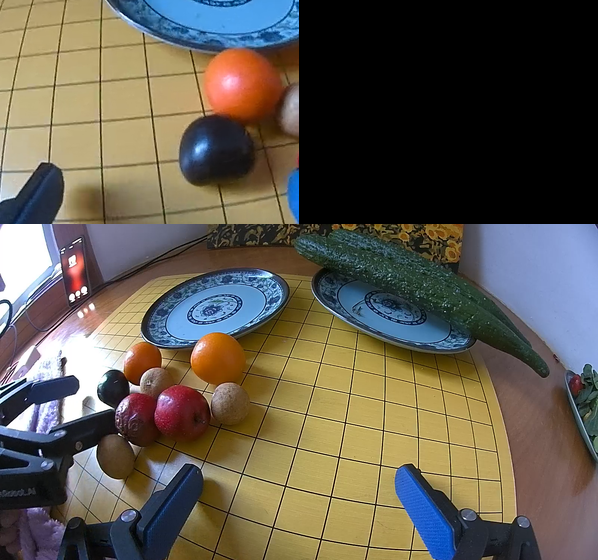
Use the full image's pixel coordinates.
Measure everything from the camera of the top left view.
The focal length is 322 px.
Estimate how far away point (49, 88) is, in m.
0.15
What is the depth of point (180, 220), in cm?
11.7
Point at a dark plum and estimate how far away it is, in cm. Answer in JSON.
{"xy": [215, 149], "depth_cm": 11.0}
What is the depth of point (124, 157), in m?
0.13
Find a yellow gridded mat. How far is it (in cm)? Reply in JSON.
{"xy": [82, 100], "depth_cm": 14.9}
